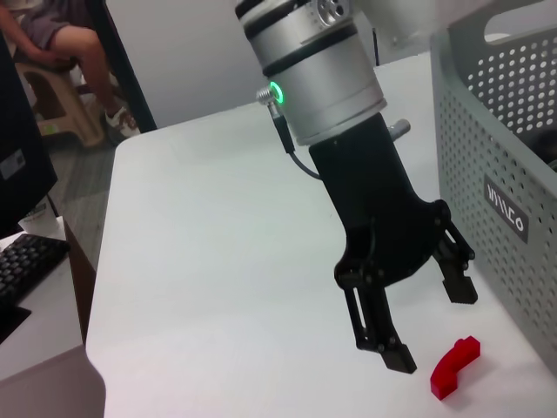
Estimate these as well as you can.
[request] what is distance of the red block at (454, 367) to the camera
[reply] roughly 37.7 cm
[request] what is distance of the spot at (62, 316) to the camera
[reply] roughly 83.5 cm
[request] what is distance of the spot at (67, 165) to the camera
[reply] roughly 237.0 cm
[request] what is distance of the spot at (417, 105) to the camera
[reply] roughly 66.8 cm
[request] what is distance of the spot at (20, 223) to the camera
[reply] roughly 98.6 cm
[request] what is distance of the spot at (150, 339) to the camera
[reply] roughly 46.7 cm
